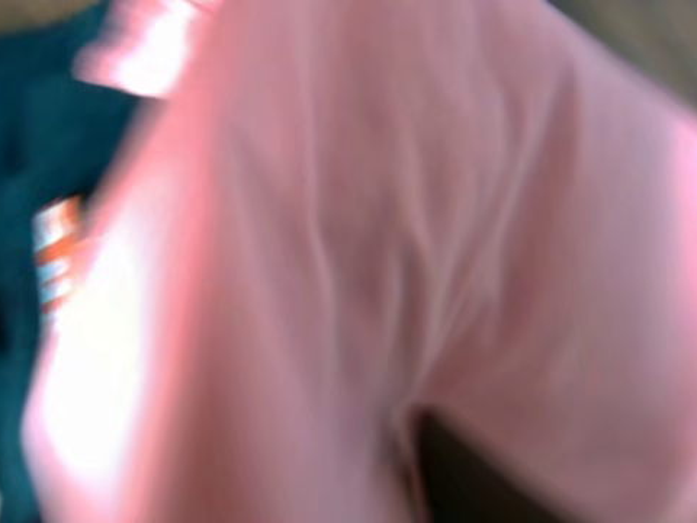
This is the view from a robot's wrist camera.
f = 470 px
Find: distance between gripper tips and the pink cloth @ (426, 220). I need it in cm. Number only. 16.1
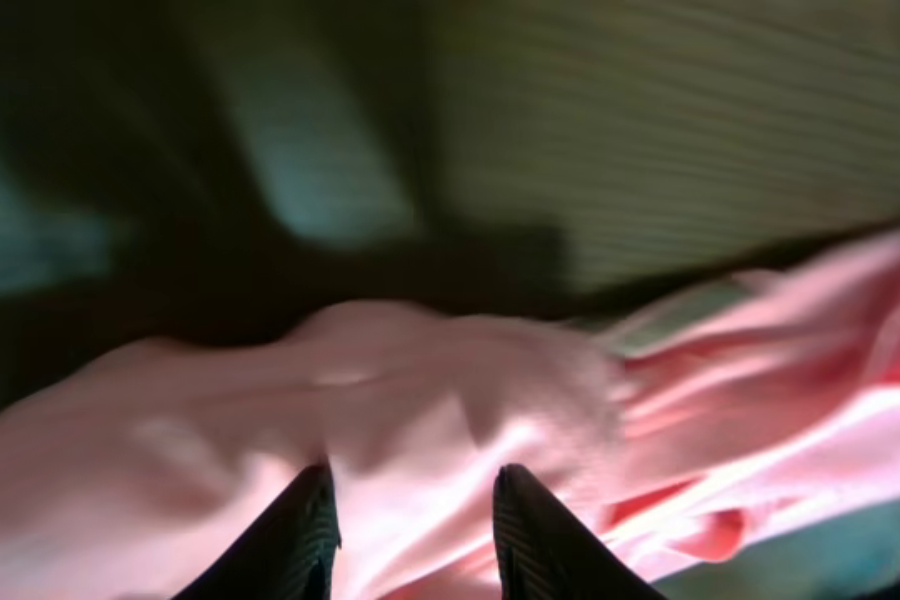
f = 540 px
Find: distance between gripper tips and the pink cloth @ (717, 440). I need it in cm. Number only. 11.9
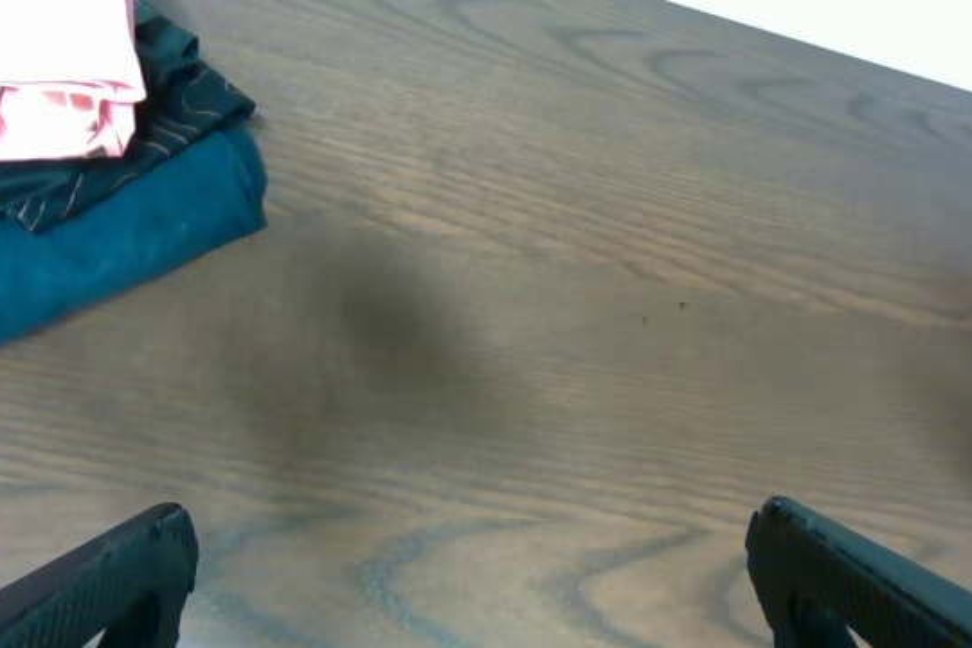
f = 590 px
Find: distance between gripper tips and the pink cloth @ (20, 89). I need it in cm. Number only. 28.1
